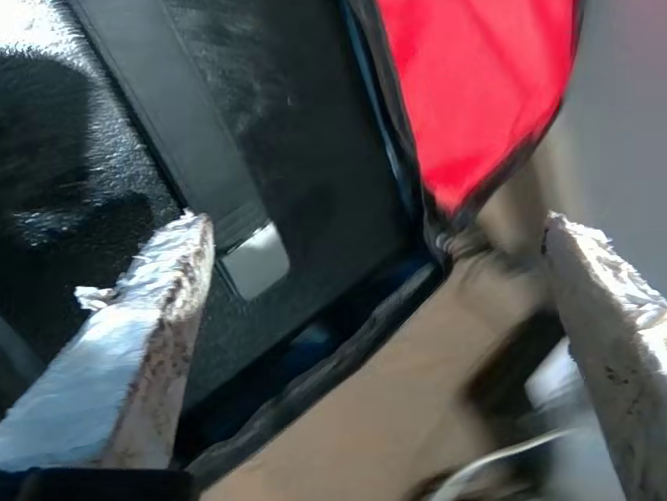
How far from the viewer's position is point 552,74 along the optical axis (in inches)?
15.59

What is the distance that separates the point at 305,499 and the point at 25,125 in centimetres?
39.8

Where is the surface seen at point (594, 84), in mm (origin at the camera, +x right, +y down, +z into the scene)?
(203, -128, 386)

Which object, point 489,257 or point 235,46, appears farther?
point 489,257

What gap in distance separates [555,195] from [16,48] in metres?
0.459

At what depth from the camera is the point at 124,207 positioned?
12.00 inches

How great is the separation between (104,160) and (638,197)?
0.423 meters

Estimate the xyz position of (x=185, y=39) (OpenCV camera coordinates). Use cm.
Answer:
(-8.8, -12.5, 30.0)

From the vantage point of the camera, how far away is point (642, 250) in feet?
1.551

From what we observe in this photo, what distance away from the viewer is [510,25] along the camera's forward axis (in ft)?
1.181

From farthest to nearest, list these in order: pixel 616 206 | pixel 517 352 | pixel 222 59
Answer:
1. pixel 517 352
2. pixel 616 206
3. pixel 222 59

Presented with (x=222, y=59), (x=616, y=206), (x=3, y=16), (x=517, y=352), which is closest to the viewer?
(x=3, y=16)

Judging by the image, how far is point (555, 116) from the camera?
434 mm

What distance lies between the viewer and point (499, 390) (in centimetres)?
58.3

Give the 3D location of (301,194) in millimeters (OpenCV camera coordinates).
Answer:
(-22, -39, 355)

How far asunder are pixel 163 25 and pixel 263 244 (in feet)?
0.474

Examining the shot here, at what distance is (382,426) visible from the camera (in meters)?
0.514

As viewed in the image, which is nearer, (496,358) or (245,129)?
(245,129)

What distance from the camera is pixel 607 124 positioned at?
1.319ft

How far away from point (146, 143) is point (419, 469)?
0.465m

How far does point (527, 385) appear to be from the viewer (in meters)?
0.576

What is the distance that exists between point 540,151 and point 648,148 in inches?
3.96

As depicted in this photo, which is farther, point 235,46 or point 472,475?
point 472,475
